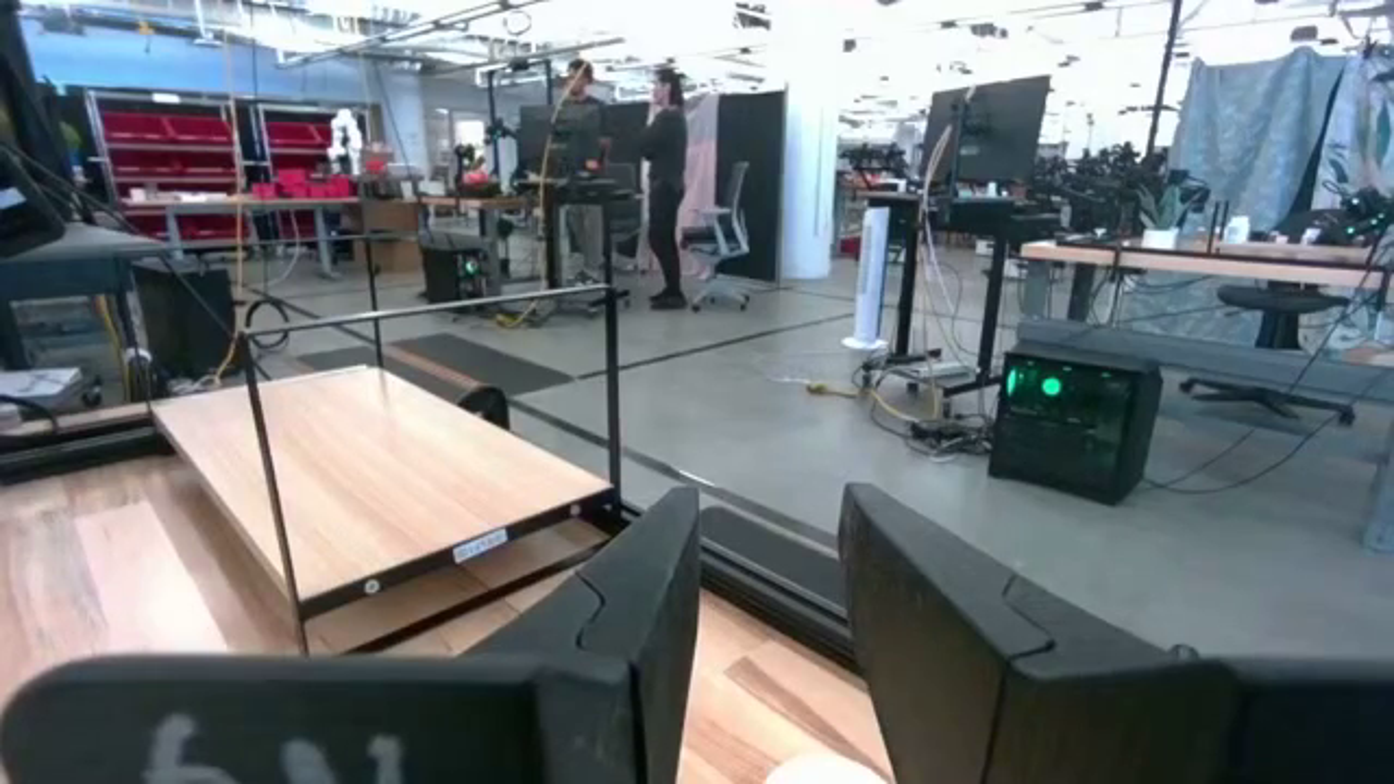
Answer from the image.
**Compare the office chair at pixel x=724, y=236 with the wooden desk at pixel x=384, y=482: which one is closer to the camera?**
wooden desk

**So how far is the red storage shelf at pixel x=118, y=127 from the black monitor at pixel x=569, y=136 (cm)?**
264.9

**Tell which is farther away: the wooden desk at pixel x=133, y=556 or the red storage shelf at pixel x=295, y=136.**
red storage shelf

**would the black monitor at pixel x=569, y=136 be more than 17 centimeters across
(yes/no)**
yes

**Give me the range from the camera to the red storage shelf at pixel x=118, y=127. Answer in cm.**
408.0

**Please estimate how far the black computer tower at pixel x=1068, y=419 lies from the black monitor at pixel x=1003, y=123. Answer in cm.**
119.3

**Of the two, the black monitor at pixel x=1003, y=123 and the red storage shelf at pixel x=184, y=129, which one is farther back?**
red storage shelf

